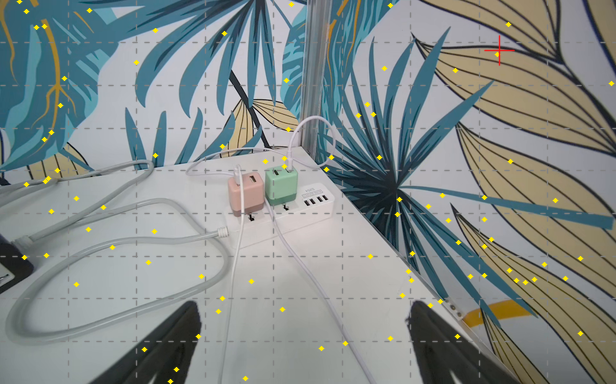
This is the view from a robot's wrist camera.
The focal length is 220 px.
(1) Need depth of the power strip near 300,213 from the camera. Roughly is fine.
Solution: About 31 cm from the camera.
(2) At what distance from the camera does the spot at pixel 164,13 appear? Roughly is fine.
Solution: 34 cm from the camera.
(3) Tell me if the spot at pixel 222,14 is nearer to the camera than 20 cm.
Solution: no
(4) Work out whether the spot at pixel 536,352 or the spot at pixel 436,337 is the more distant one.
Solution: The spot at pixel 536,352 is further away.
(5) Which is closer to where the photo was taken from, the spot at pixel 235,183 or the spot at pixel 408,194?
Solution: Going with the spot at pixel 235,183.
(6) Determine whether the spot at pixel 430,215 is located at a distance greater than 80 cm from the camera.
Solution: no
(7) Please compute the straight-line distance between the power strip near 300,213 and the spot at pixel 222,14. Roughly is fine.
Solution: It comes to 35 cm.
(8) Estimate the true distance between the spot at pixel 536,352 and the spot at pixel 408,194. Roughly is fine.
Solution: It comes to 21 cm.
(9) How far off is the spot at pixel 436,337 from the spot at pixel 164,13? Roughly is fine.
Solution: Approximately 48 cm.
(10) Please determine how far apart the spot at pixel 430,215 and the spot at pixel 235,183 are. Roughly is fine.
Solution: Estimated: 27 cm.
